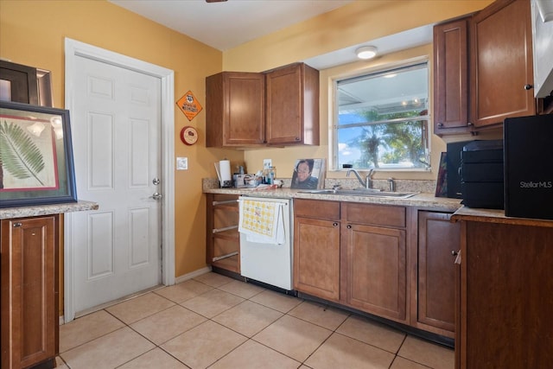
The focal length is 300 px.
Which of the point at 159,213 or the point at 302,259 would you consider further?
the point at 159,213

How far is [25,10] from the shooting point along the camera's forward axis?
205 cm

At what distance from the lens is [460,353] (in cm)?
135

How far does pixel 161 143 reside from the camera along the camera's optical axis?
292cm

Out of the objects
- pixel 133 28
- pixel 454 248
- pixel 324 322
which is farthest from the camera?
pixel 133 28

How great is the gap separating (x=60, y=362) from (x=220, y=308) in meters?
1.06

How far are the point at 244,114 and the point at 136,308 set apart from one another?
2.06 meters

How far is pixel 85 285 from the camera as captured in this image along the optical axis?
239cm

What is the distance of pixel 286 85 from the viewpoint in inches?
116

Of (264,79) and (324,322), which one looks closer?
(324,322)

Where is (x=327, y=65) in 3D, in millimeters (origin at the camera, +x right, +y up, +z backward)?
(506, 1173, -2906)

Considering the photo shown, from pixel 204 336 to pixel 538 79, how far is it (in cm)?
231

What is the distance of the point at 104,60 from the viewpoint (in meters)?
2.46

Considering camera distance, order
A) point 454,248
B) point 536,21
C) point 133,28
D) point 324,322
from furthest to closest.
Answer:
point 133,28, point 324,322, point 454,248, point 536,21

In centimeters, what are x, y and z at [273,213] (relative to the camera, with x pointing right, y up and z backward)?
(-3, -25, -255)

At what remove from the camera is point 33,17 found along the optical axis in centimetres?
209

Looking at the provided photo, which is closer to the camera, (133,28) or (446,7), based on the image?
(446,7)

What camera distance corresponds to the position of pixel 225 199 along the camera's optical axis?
3.20m

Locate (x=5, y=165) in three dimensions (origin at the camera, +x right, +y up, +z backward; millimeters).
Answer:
(-1386, 97, -1512)

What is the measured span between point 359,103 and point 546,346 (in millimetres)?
2256

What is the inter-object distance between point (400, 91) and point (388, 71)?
0.72ft

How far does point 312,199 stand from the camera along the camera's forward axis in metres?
2.39

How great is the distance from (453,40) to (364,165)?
1.20 m
